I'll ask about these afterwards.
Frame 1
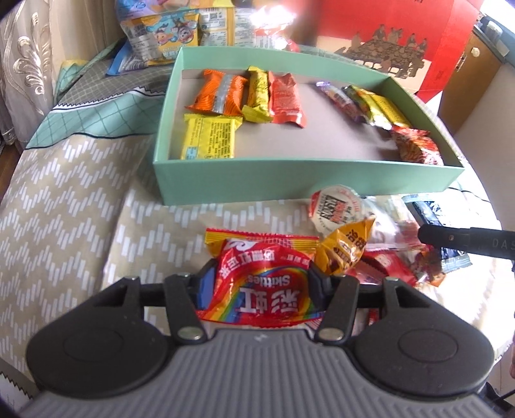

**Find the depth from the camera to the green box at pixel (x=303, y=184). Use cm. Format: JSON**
{"value_cm": 21.0}

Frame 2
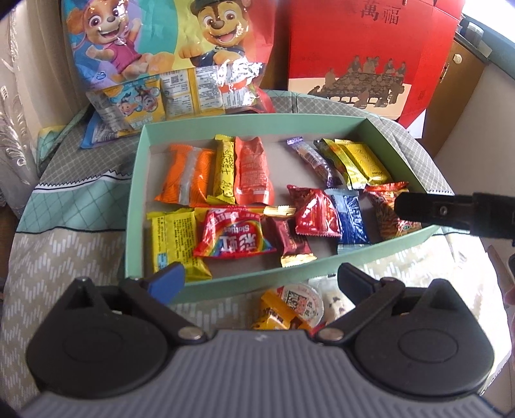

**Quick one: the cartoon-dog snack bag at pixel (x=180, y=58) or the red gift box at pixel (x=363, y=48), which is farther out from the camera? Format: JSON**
{"value": "red gift box"}

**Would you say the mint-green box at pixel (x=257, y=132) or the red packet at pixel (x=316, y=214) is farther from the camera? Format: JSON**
{"value": "mint-green box"}

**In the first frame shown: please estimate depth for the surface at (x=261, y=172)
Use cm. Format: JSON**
{"value_cm": 18.5}

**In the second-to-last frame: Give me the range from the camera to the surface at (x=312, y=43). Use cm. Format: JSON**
{"value_cm": 43.2}

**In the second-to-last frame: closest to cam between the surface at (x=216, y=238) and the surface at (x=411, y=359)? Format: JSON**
{"value": "surface at (x=411, y=359)"}

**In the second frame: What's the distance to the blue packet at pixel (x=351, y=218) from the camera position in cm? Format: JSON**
{"value_cm": 28.7}

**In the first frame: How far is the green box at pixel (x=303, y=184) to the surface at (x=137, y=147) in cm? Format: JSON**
{"value_cm": 17.9}

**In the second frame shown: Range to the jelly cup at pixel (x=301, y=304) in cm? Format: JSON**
{"value_cm": 21.3}

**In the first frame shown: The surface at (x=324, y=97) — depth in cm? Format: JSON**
{"value_cm": 34.7}

